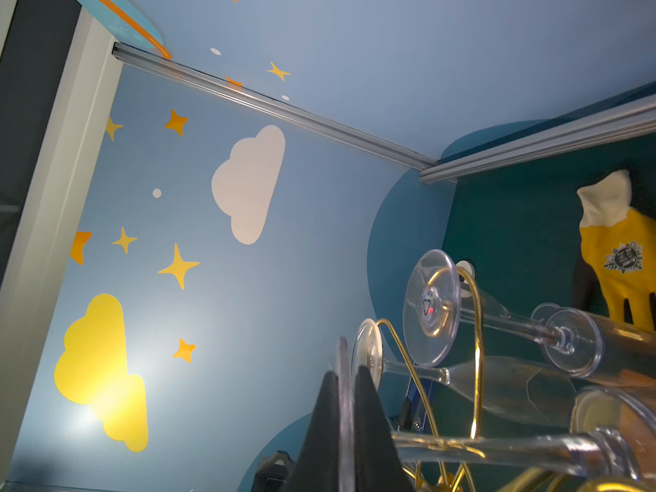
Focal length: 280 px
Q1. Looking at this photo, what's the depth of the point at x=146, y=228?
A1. The point at x=146, y=228 is at a depth of 73.6 centimetres.

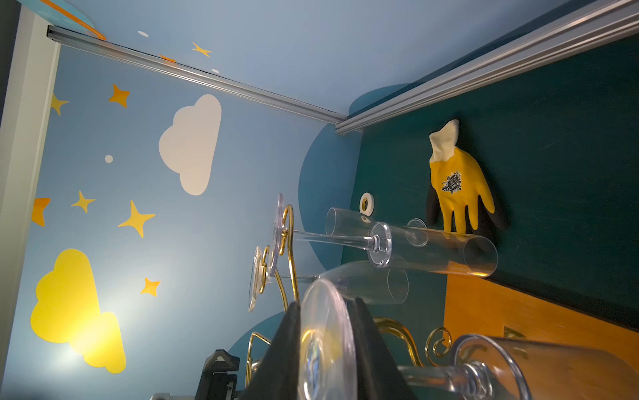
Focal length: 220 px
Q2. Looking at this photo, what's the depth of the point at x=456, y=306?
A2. The point at x=456, y=306 is at a depth of 36.3 centimetres.

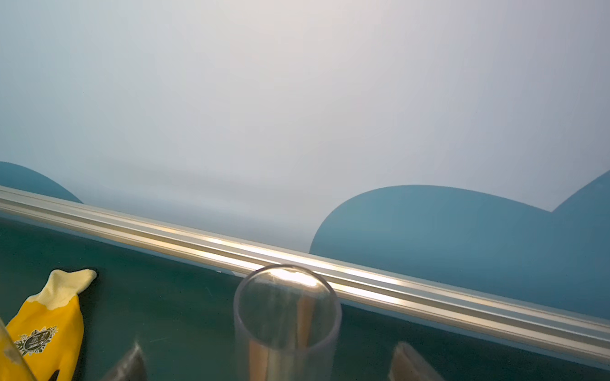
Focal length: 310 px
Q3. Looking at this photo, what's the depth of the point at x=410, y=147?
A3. The point at x=410, y=147 is at a depth of 35.8 centimetres.

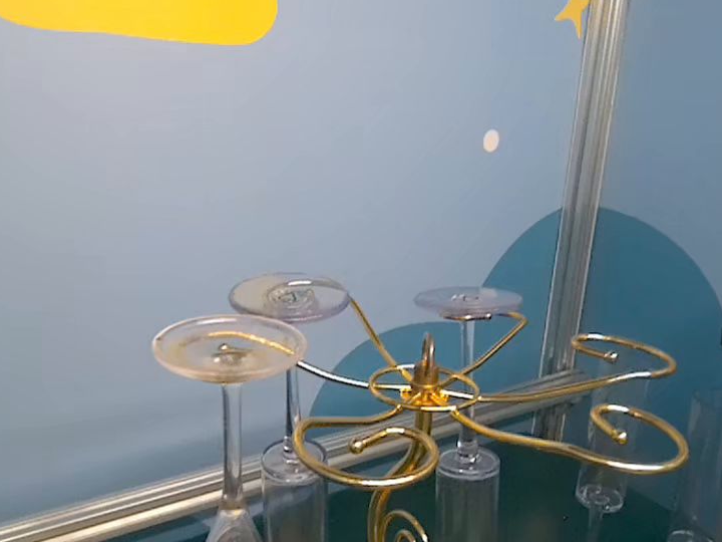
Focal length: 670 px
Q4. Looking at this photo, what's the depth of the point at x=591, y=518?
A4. The point at x=591, y=518 is at a depth of 62.6 centimetres.

